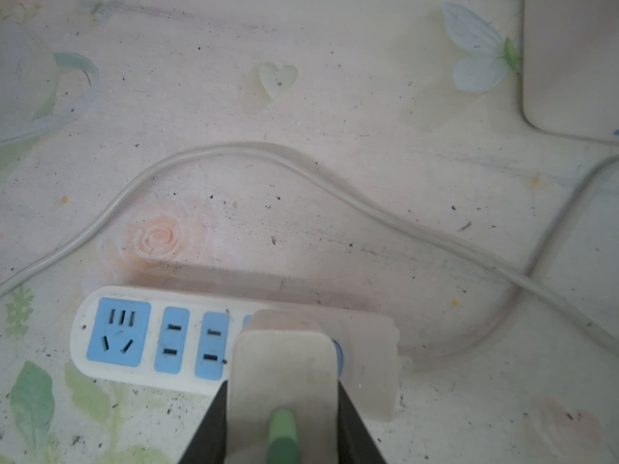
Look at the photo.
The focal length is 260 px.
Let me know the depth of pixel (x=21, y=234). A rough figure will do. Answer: Pixel (x=21, y=234) sits 18 centimeters from the camera.
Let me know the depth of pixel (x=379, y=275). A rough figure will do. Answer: Pixel (x=379, y=275) sits 19 centimeters from the camera.
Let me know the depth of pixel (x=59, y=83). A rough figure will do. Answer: Pixel (x=59, y=83) sits 22 centimeters from the camera.
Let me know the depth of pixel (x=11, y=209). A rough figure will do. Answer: Pixel (x=11, y=209) sits 19 centimeters from the camera.
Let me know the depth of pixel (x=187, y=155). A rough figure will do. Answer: Pixel (x=187, y=155) sits 20 centimeters from the camera.
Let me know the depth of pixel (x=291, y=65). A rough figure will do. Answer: Pixel (x=291, y=65) sits 23 centimeters from the camera.
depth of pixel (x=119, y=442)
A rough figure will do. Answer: The camera is separated from pixel (x=119, y=442) by 15 centimeters.
